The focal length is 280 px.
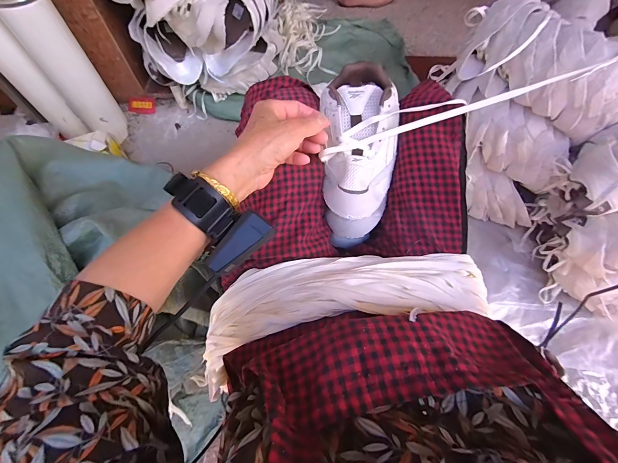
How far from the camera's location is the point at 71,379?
19.1 centimetres

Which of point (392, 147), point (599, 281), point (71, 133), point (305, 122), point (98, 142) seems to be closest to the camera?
point (305, 122)

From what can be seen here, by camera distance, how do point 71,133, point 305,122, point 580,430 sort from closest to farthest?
point 580,430, point 305,122, point 71,133

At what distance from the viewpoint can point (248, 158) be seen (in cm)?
26.8

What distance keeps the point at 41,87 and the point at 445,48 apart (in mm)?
1317

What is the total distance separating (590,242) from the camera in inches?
23.75

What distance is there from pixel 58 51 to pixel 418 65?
101.2cm

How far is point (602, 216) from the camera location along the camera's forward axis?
0.626 m

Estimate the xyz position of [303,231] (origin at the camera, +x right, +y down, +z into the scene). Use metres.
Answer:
(-0.008, 0.000, 0.390)

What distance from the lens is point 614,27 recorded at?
3.692 ft

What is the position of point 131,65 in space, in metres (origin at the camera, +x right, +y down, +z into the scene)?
(-0.532, -0.496, 0.848)

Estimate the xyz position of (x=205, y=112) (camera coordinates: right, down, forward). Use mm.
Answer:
(-329, -379, 900)

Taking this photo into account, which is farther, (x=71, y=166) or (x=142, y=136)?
(x=142, y=136)

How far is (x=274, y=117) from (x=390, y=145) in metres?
0.185

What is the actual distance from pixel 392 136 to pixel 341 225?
14.6cm

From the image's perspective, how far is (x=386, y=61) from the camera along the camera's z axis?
39.02 inches

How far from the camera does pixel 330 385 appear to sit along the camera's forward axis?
20.8 cm

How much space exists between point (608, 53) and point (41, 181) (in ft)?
3.915

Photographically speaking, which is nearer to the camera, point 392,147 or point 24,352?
point 24,352

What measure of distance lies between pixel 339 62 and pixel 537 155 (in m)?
0.683

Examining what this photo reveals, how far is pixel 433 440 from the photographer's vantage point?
0.165 m

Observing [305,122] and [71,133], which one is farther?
[71,133]

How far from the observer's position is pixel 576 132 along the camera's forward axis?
638 mm
